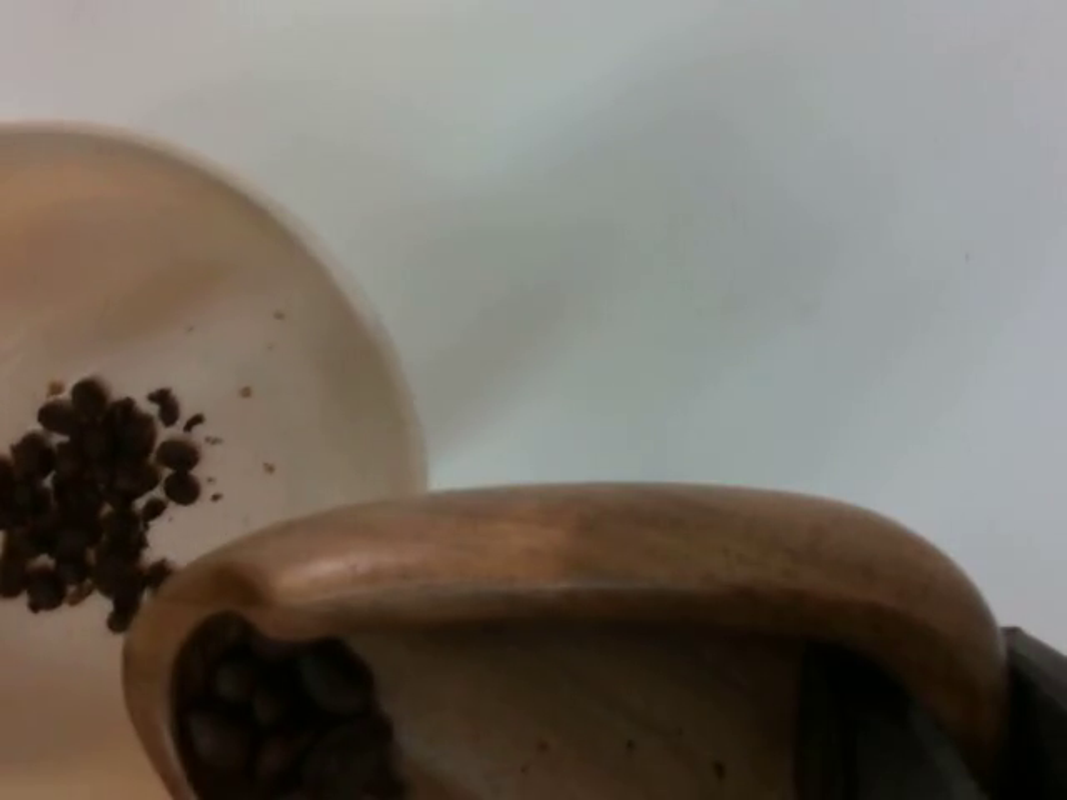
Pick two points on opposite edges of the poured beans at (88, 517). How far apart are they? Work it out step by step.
True size ~ 6.0 cm
Edges: (67, 603), (119, 396)
Size in the image = sqrt((119 - 67)**2 + (603 - 396)**2) = 213 px
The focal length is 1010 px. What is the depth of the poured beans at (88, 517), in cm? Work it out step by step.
Depth = focal length * true size / size in the image = 1010 * 6.0 / 213 = 28.5 cm
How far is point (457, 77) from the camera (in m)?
0.354
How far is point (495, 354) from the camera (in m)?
0.352
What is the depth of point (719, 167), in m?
0.361
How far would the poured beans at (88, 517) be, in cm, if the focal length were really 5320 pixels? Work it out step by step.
Depth = focal length * true size / size in the image = 5320 * 6.0 / 213 = 149.9 cm
